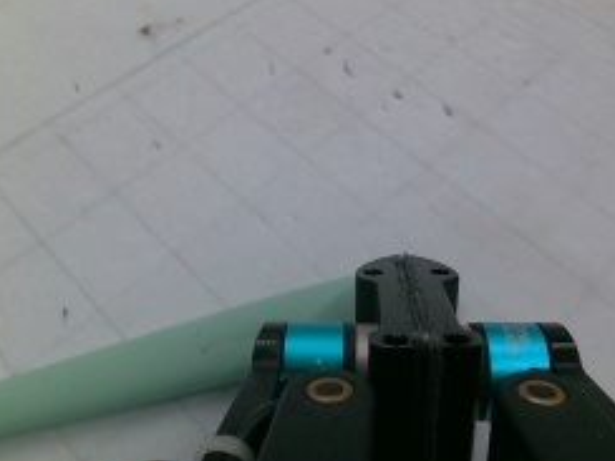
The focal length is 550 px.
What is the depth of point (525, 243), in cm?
12.7
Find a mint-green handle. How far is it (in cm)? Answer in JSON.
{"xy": [91, 384], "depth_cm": 10.7}
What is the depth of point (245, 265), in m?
0.123
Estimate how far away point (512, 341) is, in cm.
7.8
